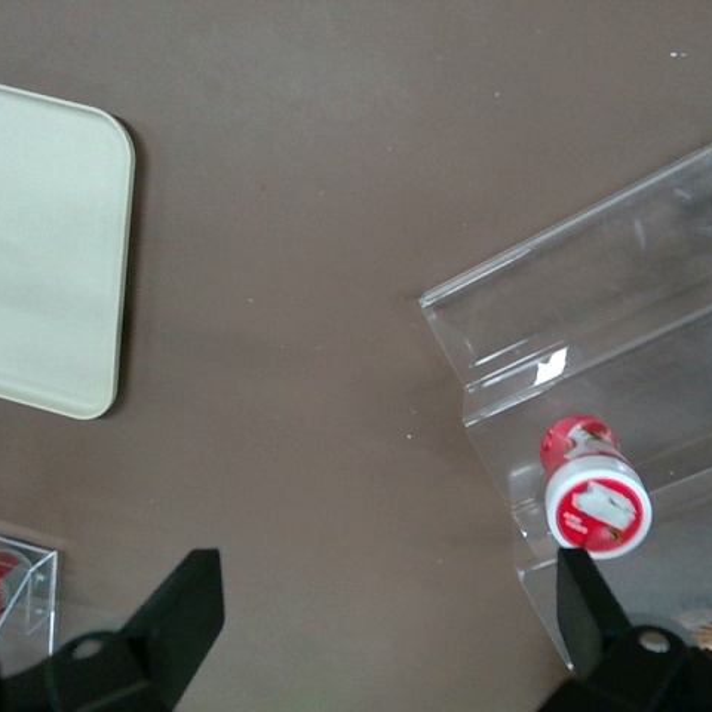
### Left or right of the claw is the red canister at [594, 491]?
The answer is right.

### How far forward along the gripper's pointing direction does the red canister at [594, 491] sit relative to the gripper's fingertips? A rough figure will do.
Close to 6 in.

